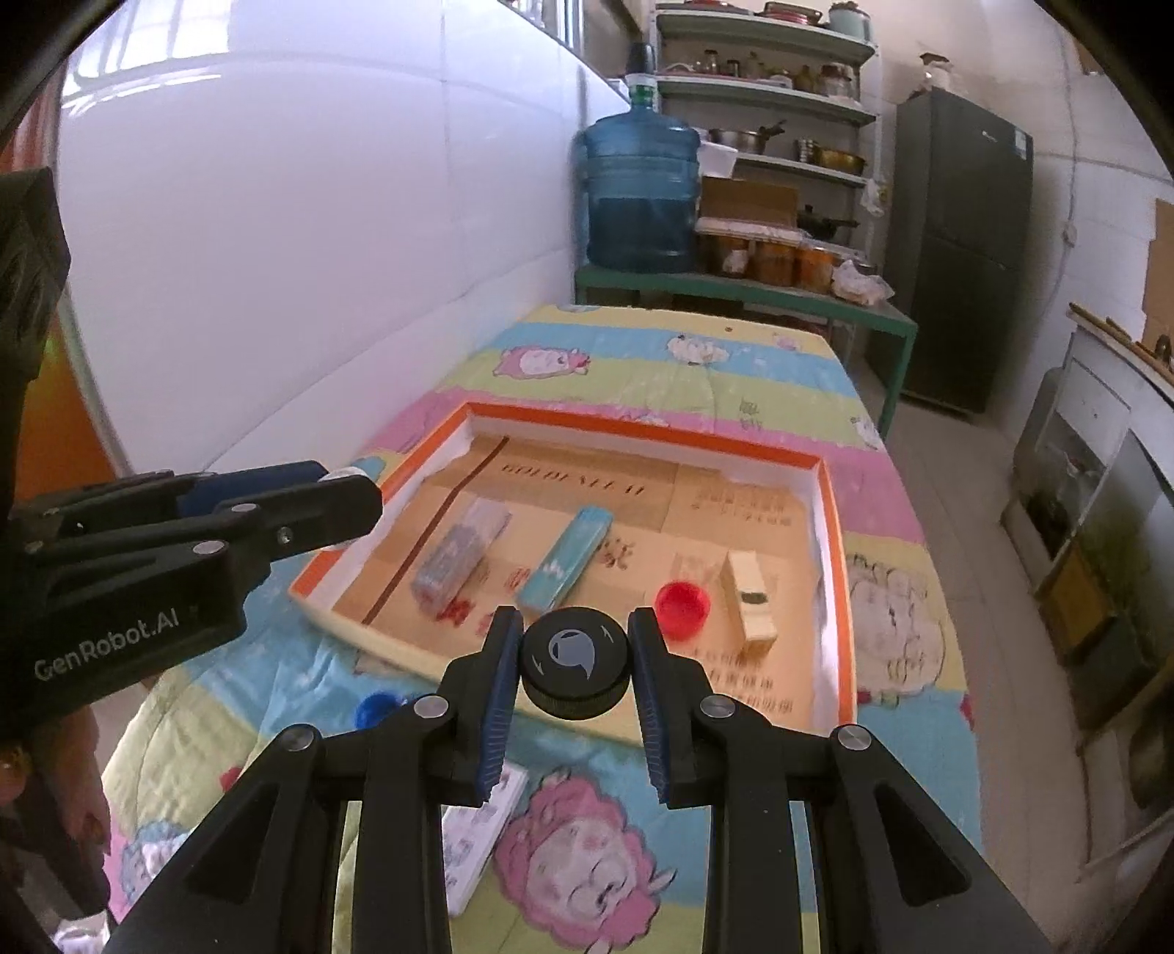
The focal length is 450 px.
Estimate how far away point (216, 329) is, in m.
0.223
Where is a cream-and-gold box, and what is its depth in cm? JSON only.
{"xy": [750, 596], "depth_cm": 22.8}
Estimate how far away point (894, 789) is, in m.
0.049
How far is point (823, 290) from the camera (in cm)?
86.3
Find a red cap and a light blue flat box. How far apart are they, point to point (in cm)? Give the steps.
Red cap: pixel (682, 602), depth ≈ 24.0 cm
Light blue flat box: pixel (564, 560), depth ≈ 25.8 cm
Gap across the image ≈ 6.9 cm
Depth gap = 25.8 - 24.0 = 1.8 cm
Total distance = √(gap across the image² + depth gap²) = √(6.9² + 1.8²) = 7.1 cm
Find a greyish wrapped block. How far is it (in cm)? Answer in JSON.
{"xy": [460, 552], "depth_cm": 25.4}
